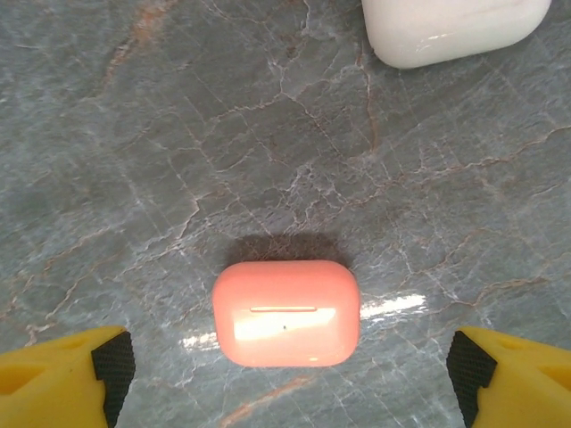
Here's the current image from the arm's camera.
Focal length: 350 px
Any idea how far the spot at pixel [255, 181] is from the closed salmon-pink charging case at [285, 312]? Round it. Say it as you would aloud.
five centimetres
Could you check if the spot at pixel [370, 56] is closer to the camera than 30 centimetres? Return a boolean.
true
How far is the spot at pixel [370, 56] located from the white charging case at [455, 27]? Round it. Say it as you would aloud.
three centimetres
